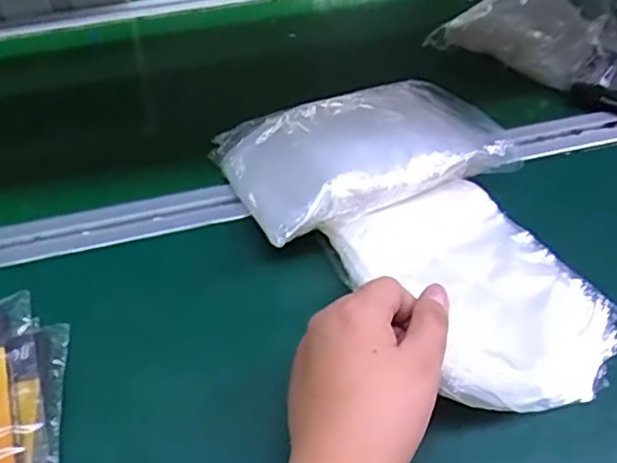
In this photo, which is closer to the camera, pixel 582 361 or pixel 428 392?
pixel 428 392

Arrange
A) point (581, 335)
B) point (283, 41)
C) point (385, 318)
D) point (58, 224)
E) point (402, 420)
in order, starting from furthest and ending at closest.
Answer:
point (283, 41) → point (58, 224) → point (581, 335) → point (385, 318) → point (402, 420)

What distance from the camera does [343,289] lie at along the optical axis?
417mm

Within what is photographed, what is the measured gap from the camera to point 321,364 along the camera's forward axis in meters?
0.294

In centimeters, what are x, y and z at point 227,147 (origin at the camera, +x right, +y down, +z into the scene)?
(-6.3, -6.6, 49.2)

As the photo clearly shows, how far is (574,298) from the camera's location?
1.276 feet

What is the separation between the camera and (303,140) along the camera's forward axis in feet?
1.480

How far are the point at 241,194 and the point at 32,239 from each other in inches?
6.17

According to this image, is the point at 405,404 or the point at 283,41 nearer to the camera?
the point at 405,404

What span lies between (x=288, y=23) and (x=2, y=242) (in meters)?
0.367

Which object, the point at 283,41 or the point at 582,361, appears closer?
the point at 582,361

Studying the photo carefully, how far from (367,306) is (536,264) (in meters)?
0.147

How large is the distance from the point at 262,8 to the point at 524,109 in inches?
11.71

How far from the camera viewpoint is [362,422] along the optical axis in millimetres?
277

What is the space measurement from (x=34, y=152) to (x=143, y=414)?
513 millimetres

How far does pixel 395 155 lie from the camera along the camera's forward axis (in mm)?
439

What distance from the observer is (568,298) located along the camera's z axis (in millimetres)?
390

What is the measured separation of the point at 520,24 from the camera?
0.552 m

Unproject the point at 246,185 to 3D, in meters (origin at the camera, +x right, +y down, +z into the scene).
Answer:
(-0.045, -0.033, 0.458)

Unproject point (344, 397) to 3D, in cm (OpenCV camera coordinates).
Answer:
(1.6, 7.5, 28.2)

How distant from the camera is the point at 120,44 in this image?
0.721 m

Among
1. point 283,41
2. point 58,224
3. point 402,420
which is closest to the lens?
point 402,420

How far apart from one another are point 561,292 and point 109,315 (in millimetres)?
286
